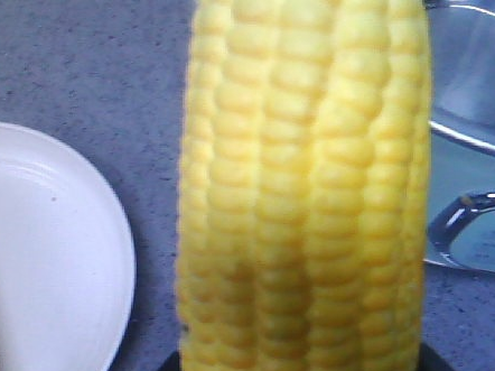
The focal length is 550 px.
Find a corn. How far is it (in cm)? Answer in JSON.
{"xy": [306, 145], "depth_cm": 8.0}
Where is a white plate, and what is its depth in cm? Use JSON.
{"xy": [45, 232], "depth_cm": 31.1}
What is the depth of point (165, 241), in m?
0.322
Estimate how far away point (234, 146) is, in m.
0.082
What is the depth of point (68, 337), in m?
0.289
